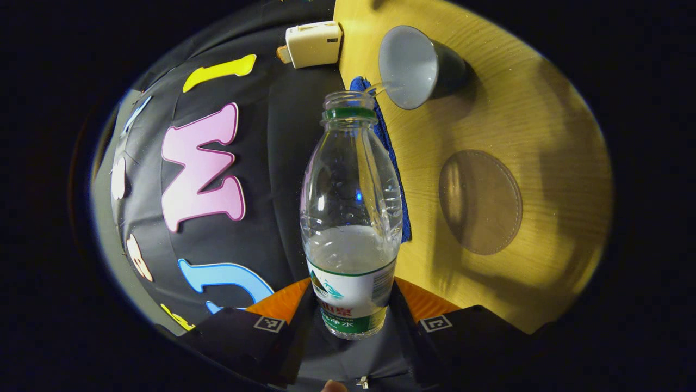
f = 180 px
Seen from the camera, the coaster at (x=481, y=201) lies at a depth of 0.107 m.
The estimated distance from pixel (x=294, y=205) to the coaster at (x=481, y=201) is 0.372 m.
The depth of pixel (x=275, y=120) is 0.388 m.
